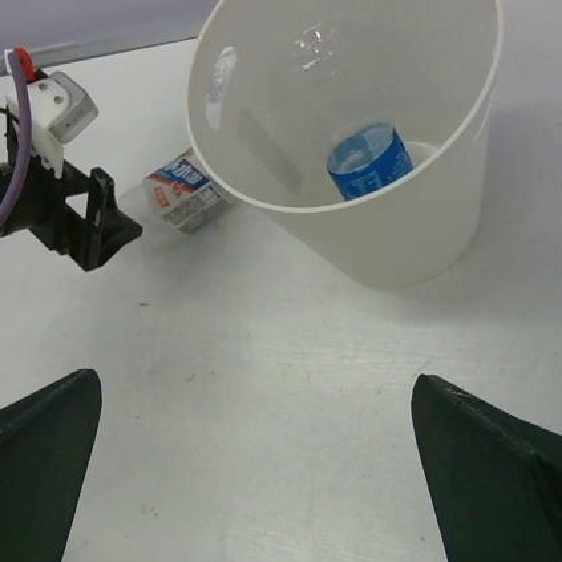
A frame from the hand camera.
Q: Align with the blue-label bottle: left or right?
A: Right
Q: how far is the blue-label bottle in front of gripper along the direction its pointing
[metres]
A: Approximately 0.29 m
